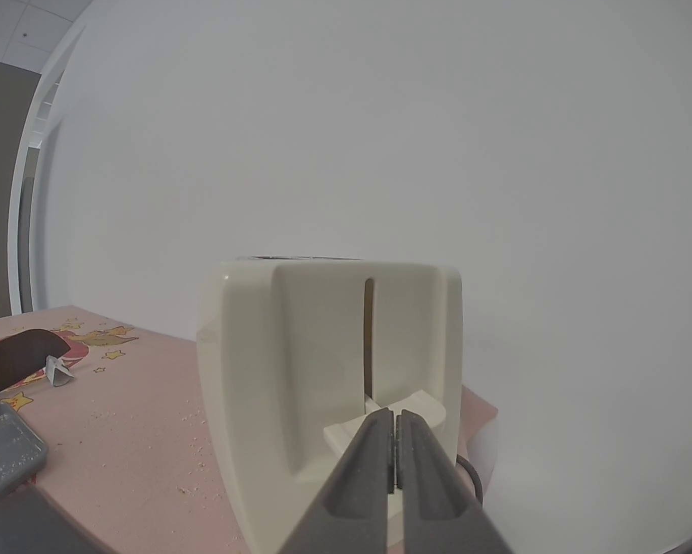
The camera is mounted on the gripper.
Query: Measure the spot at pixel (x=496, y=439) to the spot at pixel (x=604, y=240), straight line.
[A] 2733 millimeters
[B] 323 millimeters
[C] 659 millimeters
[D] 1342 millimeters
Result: B
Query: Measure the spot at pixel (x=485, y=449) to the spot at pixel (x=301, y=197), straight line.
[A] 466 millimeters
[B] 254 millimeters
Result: A
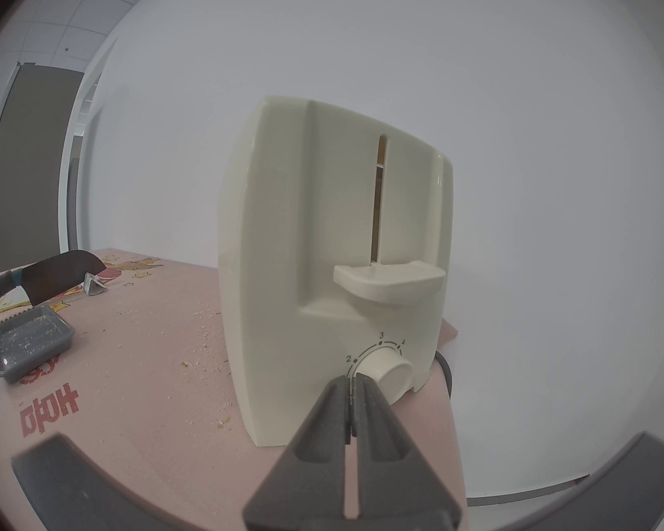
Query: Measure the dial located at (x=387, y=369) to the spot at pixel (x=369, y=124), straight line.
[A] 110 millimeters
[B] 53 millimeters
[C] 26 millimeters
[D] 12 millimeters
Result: A
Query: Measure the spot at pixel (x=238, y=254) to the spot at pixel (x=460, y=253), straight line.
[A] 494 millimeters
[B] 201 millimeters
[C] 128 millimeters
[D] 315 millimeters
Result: D
